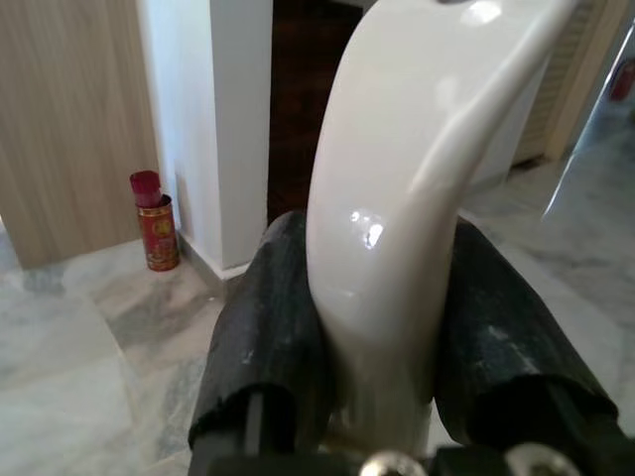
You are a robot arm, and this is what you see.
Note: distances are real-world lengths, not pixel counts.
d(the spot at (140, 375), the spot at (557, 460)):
105.7 centimetres
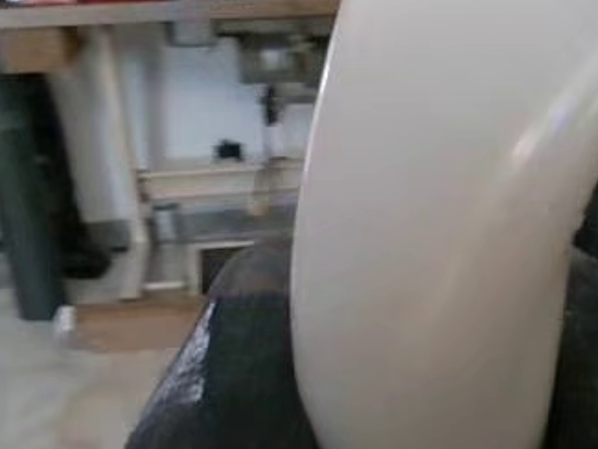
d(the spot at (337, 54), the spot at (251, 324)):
2.5 centimetres
